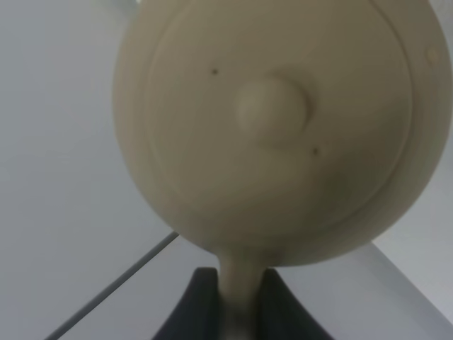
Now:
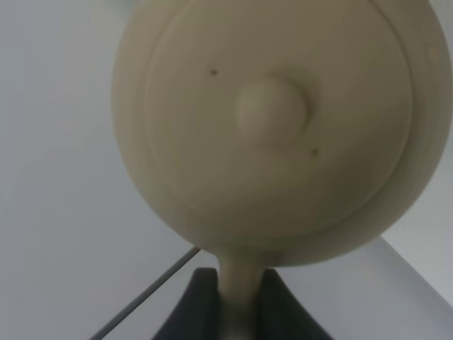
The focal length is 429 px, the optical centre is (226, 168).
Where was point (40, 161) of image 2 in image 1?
[11, 146]
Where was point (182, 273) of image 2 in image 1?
[157, 261]
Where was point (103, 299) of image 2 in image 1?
[76, 288]
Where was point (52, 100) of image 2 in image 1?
[25, 83]
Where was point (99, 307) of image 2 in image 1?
[71, 295]
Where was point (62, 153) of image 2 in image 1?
[34, 138]
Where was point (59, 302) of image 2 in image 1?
[30, 290]
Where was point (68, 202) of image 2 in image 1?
[40, 188]
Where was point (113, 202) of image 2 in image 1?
[87, 190]
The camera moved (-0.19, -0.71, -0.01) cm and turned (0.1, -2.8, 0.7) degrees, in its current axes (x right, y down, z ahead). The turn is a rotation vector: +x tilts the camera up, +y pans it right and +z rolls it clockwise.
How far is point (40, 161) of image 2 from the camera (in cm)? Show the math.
Match in image 1: (11, 146)
Lens distortion: small
With the camera's turn undone = (11, 146) rotated by (-0.1, 2.8, -0.7) degrees = (36, 150)
Parallax in y = 150 − 161 = -11 px
Pixels from centre = 150 − 168 = -18 px
Depth = (focal length × move down − pixels from centre × move ahead) ÷ parallax = (429 × (-0.71) − (-18) × (-0.01)) ÷ (-11) = (-304.59 − 0.18) ÷ (-11) = -304.77 ÷ (-11) = 27.7 cm
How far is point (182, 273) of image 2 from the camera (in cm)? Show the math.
Match in image 1: (157, 261)
Lens distortion: small
With the camera's turn undone = (157, 261) rotated by (-0.1, 2.8, -0.7) degrees = (179, 262)
Parallax in y = 262 − 273 = -11 px
Pixels from centre = 262 − 168 = 94 px
Depth = (focal length × move down − pixels from centre × move ahead) ÷ parallax = (429 × (-0.71) − 94 × (-0.01)) ÷ (-11) = (-304.59 − (-0.94)) ÷ (-11) = -303.65 ÷ (-11) = 27.6 cm
